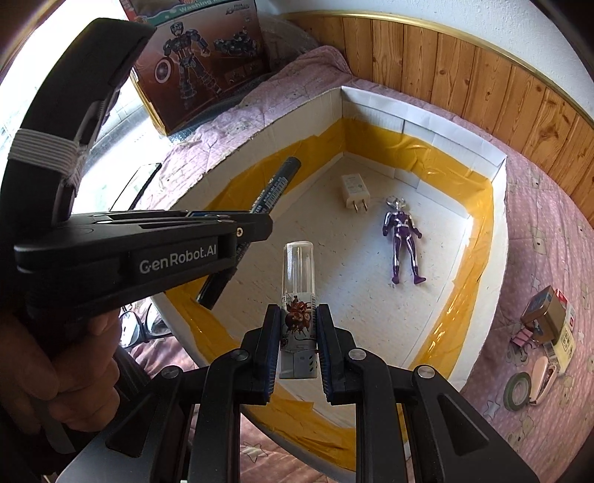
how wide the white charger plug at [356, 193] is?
Probably around 0.033m.

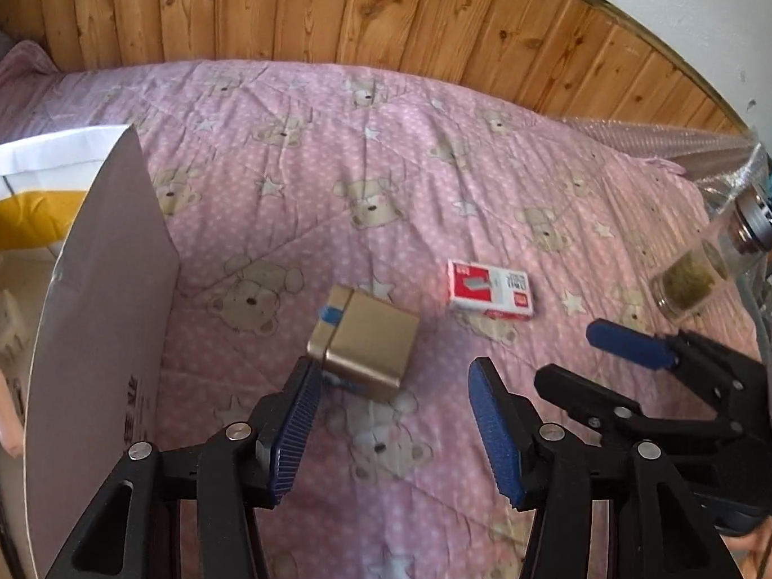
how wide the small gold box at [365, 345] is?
Probably around 0.051m.

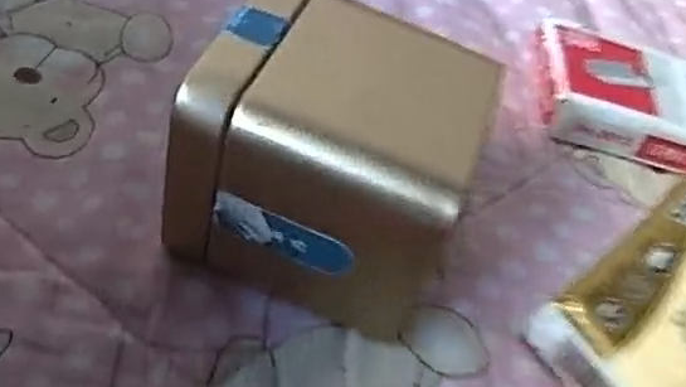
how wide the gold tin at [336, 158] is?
Probably around 0.052m.

